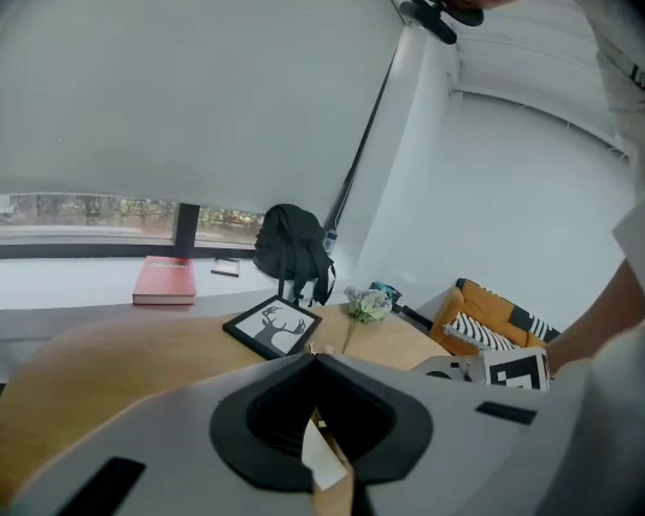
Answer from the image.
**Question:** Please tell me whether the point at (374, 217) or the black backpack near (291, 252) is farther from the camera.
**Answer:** the point at (374, 217)

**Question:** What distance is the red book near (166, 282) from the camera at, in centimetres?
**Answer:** 41.5 cm

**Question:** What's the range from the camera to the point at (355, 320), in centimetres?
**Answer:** 53.7 cm

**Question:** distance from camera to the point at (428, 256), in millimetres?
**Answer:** 1766 mm

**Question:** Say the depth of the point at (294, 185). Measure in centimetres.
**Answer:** 86.9 cm

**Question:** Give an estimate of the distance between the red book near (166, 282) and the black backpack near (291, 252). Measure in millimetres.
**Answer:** 481 mm

